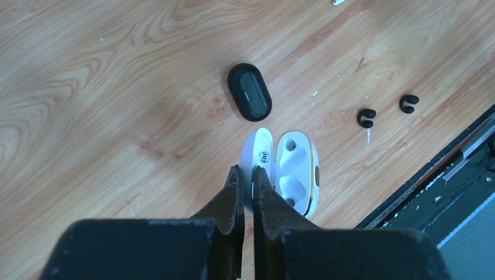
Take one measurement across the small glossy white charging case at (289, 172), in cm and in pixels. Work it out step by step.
Actual size ≈ 4.6 cm
Edges: (241, 169), (318, 175)
Size in pixels = √((318 - 241)² + (175 - 169)²) = 77 px
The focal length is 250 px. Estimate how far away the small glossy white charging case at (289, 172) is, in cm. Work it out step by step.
Distance = focal length · actual size / size in pixels = 250 · 4.6 / 77 = 14.9 cm
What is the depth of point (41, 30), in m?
0.232
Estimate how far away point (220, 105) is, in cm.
29.3
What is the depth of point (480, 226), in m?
0.465
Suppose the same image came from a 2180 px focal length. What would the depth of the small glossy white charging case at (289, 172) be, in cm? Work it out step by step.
Distance = focal length · actual size / size in pixels = 2180 · 4.6 / 77 = 130.2 cm
